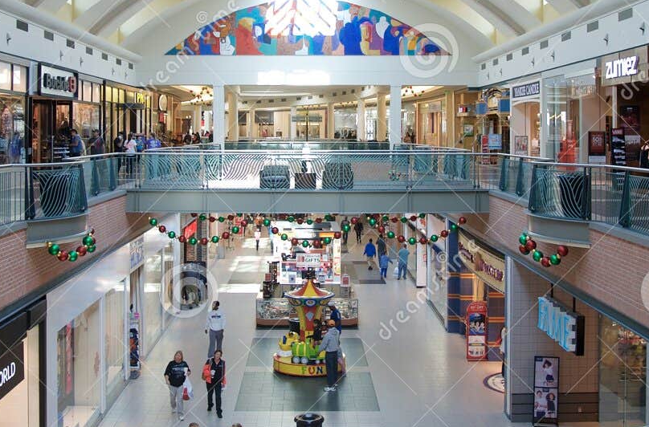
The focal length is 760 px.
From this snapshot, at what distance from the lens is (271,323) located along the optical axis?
21.5m

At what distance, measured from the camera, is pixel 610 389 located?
36.8ft

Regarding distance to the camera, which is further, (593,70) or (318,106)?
(318,106)

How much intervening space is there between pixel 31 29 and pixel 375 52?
576 inches

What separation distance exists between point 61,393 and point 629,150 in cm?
1226

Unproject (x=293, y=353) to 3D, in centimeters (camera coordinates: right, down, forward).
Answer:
(-71, 315, 1722)

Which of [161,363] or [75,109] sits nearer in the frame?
[161,363]

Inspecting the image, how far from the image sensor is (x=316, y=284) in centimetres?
1856

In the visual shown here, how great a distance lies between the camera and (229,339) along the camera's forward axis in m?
20.3

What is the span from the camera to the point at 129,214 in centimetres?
1633

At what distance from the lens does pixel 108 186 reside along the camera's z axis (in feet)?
48.0

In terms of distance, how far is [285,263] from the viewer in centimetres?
2215

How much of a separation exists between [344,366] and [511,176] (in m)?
6.19

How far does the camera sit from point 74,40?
2202 cm

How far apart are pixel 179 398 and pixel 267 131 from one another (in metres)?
53.8

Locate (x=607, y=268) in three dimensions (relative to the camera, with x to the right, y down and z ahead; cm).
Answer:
(359, 69, 976)

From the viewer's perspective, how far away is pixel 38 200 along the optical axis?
10343 millimetres

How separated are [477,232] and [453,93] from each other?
1737cm

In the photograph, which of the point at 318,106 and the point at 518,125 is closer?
the point at 518,125

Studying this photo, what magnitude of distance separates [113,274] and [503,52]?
17.1m

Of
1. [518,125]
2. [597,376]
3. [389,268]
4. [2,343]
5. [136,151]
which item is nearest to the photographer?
[2,343]

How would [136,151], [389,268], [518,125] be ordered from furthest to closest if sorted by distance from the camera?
[389,268] → [518,125] → [136,151]

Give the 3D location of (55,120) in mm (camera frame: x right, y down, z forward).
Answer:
(-7687, -2649, 21415)
